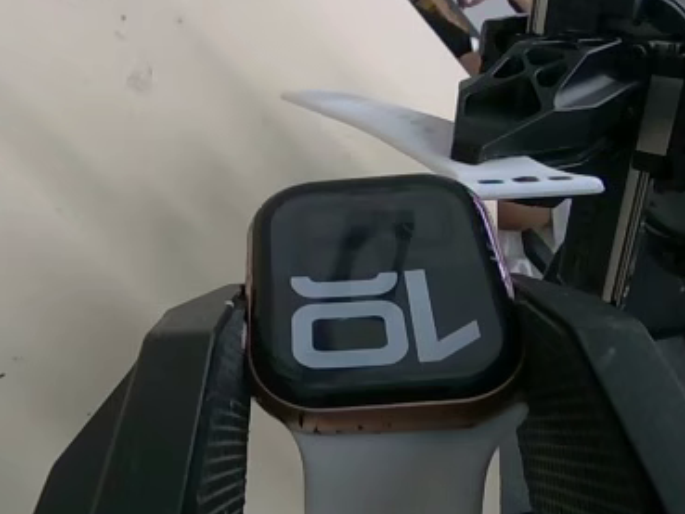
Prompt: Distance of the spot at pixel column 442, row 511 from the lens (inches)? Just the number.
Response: 3.7

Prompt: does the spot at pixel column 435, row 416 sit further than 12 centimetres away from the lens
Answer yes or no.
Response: No

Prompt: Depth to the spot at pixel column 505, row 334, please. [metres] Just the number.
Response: 0.090

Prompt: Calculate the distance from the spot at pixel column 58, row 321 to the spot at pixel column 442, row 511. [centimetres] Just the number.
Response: 11.5

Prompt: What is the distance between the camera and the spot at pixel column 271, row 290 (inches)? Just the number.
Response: 3.8

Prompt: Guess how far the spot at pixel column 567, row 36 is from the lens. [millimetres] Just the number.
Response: 171

